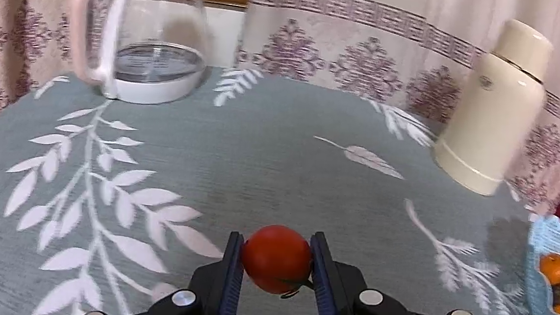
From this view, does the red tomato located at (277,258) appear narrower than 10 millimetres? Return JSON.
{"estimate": false}
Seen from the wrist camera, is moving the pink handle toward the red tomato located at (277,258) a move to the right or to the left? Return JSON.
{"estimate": "right"}
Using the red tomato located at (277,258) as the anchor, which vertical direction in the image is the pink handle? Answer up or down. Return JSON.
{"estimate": "up"}
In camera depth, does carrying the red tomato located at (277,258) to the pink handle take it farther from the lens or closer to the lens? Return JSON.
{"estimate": "farther"}
